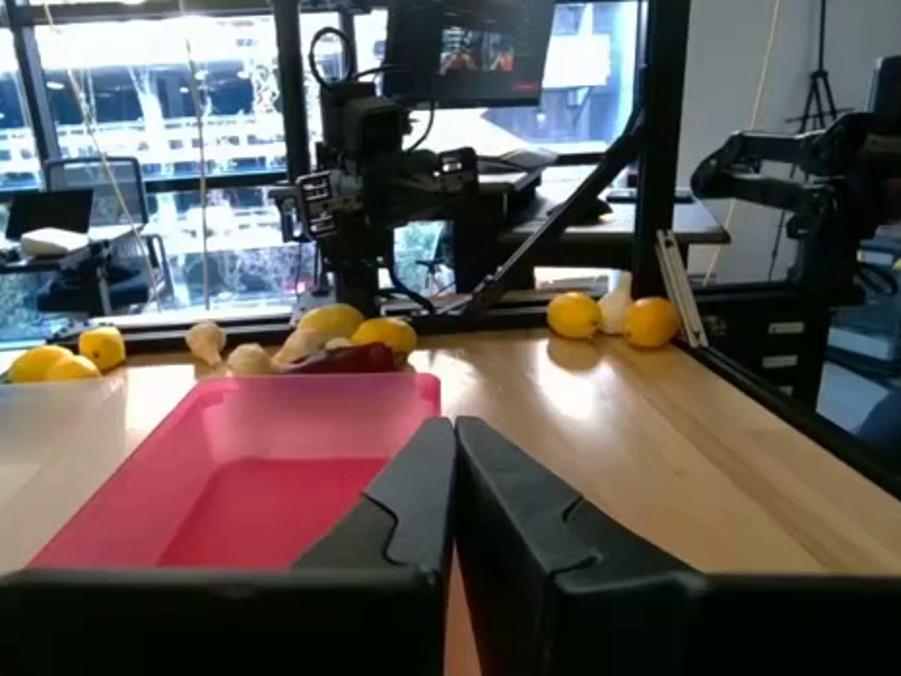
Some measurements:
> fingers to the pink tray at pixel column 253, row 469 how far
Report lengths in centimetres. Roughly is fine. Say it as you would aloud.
forty centimetres
